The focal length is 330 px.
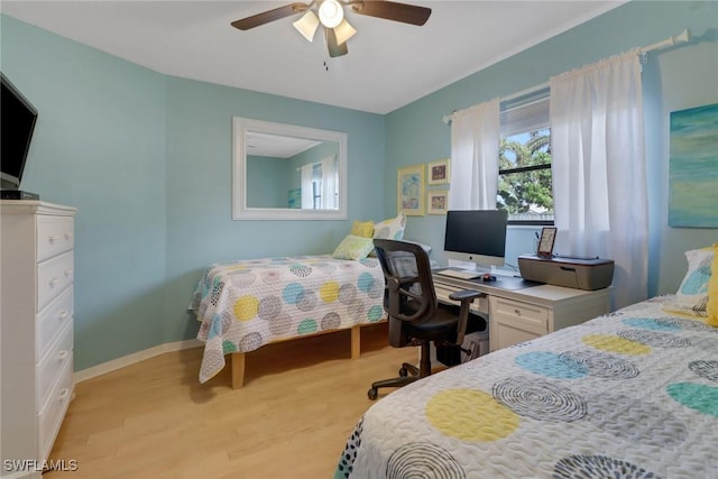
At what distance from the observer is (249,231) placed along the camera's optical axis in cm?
343

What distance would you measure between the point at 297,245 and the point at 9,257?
253 cm

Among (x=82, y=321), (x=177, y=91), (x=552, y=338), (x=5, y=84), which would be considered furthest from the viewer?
(x=177, y=91)

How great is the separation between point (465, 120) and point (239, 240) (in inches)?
96.8

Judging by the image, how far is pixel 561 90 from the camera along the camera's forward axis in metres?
2.24

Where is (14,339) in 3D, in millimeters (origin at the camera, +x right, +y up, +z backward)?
(-1337, -387, -1280)

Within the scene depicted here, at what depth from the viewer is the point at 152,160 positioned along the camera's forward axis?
114 inches

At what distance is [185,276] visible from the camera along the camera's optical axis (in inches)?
122

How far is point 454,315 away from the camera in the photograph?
2.06 m

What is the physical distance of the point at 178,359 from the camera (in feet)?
9.33

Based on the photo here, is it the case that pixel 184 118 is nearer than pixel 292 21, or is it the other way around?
pixel 292 21

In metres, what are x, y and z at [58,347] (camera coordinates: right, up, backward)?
(-1.55, -0.56, -1.71)

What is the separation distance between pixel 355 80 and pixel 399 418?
3088mm

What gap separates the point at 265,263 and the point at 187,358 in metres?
1.04

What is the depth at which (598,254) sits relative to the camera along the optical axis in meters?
2.07

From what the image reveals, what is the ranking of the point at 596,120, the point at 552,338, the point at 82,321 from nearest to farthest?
1. the point at 552,338
2. the point at 596,120
3. the point at 82,321

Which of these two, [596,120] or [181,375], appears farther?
[181,375]

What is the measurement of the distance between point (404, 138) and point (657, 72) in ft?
7.58

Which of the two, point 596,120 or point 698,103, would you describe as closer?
point 698,103

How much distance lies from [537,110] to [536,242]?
1.02 meters

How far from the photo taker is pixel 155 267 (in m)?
2.94

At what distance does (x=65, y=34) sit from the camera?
7.58 feet

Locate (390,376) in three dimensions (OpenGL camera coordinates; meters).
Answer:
(0.24, -1.03, -2.49)
